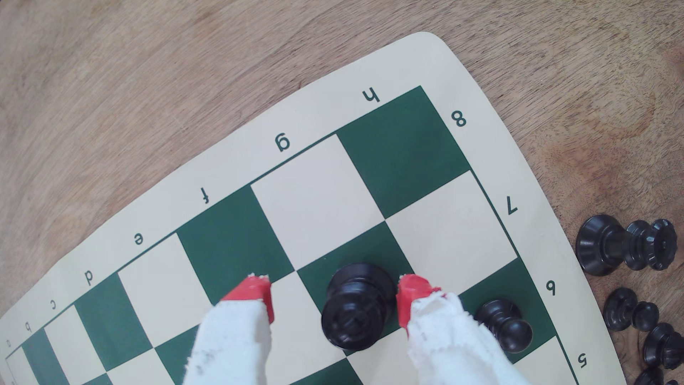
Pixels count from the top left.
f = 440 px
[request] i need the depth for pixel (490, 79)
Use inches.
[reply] Maybe 6.4 inches.
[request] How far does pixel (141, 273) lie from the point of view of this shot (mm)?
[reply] It's about 163 millimeters away.
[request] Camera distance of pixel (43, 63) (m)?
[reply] Depth: 0.180 meters.
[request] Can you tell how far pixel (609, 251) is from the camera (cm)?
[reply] Close to 13.9 centimeters.
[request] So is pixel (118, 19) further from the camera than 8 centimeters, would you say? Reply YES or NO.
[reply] YES.
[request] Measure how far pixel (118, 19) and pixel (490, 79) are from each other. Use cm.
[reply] 18.6 centimeters or so.
